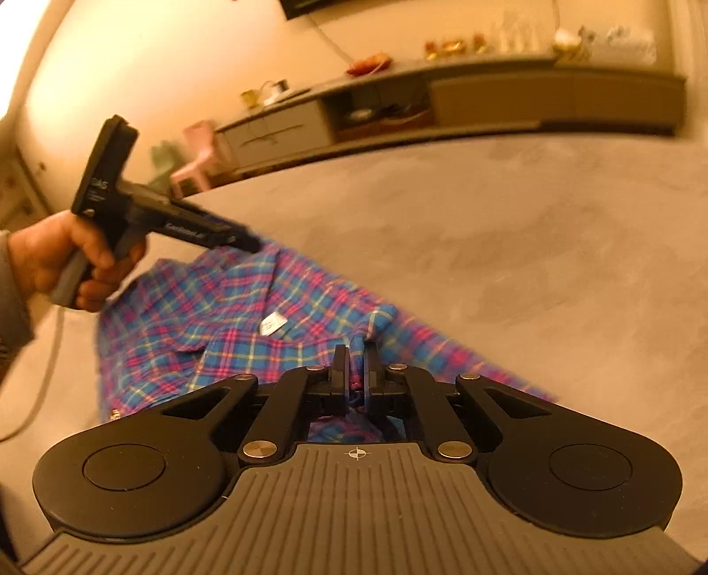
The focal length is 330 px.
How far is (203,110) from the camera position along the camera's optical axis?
73.24 inches

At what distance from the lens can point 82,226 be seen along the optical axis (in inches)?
8.10

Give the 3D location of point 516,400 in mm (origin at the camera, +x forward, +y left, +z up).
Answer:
(76, -40, -30)

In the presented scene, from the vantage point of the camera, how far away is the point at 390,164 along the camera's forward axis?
0.381 meters

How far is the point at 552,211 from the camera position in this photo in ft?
0.764

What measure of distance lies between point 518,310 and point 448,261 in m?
0.067

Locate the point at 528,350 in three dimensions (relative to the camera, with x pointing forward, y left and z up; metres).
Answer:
(0.162, -0.091, -0.035)

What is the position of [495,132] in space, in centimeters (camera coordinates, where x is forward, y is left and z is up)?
(118.5, -55.3, 63.8)

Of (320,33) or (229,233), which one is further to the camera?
(320,33)

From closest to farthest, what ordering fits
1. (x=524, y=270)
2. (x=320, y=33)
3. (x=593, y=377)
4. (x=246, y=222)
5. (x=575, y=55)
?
(x=593, y=377), (x=524, y=270), (x=246, y=222), (x=575, y=55), (x=320, y=33)

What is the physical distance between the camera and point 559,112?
1.002 metres

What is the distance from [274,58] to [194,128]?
889 millimetres

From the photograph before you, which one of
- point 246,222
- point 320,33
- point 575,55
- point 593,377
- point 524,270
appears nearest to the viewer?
point 593,377

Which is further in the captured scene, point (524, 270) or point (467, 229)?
point (467, 229)

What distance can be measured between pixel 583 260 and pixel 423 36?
159.2cm

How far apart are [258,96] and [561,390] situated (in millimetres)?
2133

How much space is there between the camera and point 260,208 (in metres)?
0.414

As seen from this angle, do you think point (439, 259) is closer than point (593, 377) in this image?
No

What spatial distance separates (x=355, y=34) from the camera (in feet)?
4.300

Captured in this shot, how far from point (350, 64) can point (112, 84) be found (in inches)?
82.55

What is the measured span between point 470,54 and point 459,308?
4.824ft

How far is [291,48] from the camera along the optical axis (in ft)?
4.732

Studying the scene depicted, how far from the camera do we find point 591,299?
0.167 m
